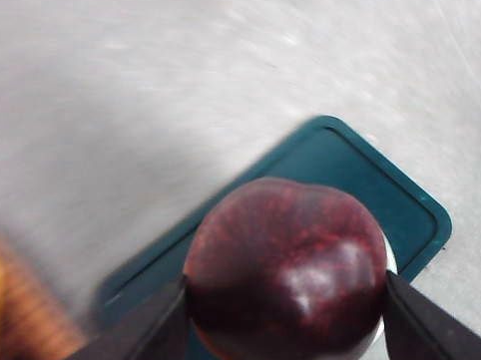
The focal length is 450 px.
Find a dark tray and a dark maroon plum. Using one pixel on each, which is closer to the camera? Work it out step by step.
Dark tray: pixel (325, 154), depth: about 41.4 cm
Dark maroon plum: pixel (285, 265), depth: about 10.9 cm
Comparison: 10.9 < 41.4
Closer to the camera: dark maroon plum
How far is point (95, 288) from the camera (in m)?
0.350
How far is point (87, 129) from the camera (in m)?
0.411
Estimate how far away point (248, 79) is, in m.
0.449
